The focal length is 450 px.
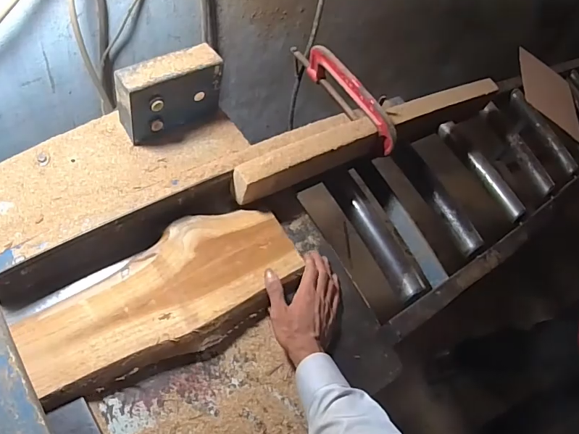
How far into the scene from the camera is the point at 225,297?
640mm

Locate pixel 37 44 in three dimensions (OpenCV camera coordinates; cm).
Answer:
(-49.0, -39.1, 78.3)

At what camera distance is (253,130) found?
1658 millimetres

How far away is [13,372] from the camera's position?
39.9 cm

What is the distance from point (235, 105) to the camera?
1.449 m

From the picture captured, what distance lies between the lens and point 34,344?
0.521m

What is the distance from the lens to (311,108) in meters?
1.952

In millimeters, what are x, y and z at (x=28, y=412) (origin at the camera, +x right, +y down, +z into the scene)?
(-274, 209, 385)

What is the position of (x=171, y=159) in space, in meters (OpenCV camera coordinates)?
(-0.208, -0.106, 0.783)

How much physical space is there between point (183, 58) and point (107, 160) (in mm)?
230

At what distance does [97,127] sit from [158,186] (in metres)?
0.194

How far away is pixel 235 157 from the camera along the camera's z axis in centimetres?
77.6

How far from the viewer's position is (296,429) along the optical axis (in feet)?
2.022

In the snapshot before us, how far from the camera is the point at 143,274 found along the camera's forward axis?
625 mm
